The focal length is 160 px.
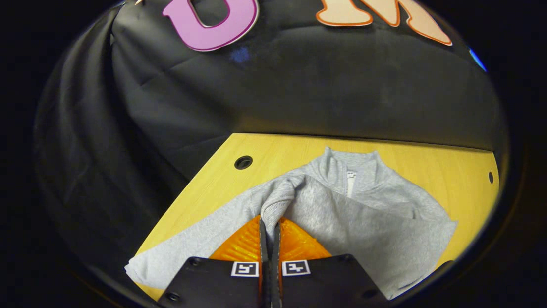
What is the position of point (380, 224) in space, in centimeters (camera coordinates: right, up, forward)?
(16.9, -12.7, 18.5)

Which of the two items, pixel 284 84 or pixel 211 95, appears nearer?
pixel 284 84

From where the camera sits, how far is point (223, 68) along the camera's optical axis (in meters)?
0.357

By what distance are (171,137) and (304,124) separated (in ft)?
1.883

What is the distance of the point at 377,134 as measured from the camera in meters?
0.360

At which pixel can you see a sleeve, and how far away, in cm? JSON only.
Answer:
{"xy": [272, 198], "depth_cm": 14.7}

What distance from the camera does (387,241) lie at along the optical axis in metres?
0.154

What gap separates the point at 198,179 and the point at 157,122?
390 mm

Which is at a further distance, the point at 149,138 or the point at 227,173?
the point at 149,138

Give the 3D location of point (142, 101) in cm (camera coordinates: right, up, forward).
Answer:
(-57.0, 25.7, 47.7)

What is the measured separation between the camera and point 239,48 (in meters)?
0.303

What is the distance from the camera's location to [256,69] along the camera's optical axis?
13.52 inches

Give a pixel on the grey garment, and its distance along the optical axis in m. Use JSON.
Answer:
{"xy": [348, 216], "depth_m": 0.207}

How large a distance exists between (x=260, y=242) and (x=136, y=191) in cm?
78.5

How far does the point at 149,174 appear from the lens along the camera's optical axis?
24.20 inches

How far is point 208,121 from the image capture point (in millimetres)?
534

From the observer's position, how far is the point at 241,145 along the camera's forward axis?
0.525 meters

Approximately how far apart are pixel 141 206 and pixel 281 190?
2.607 ft

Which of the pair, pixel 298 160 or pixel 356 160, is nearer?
pixel 356 160

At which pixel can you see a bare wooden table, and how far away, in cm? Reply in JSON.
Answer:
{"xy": [279, 154], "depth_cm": 43.9}
